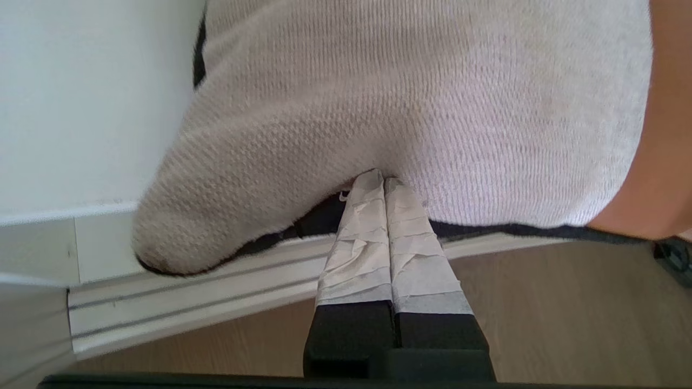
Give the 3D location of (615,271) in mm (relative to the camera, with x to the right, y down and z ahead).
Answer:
(1006, 270, 1298)

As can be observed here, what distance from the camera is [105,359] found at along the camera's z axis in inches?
22.54

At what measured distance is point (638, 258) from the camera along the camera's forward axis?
4.517 feet

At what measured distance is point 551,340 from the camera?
3.508 feet

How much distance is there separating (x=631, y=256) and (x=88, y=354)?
5.656ft

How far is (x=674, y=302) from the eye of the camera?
142.7cm

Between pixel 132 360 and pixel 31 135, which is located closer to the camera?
pixel 31 135

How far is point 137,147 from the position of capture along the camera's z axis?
19.1 centimetres

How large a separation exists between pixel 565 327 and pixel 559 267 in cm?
19.2

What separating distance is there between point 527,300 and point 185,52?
3.786 feet

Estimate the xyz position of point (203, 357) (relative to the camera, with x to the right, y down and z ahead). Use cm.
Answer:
(-26.2, 29.0, 63.9)

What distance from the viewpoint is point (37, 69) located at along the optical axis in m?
0.18

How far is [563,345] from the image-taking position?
42.81 inches

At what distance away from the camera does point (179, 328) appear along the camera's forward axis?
581mm

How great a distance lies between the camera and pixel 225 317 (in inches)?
24.28

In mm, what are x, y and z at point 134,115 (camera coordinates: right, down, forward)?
(-117, -47, 193)

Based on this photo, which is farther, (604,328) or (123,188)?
(604,328)

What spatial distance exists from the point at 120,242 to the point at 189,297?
0.464 feet

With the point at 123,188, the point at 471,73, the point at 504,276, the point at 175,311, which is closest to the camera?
the point at 471,73

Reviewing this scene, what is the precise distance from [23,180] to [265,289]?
0.52 metres

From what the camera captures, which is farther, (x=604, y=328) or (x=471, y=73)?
(x=604, y=328)

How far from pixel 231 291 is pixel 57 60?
0.51m

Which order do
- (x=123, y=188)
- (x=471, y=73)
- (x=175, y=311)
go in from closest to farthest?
(x=471, y=73) → (x=123, y=188) → (x=175, y=311)
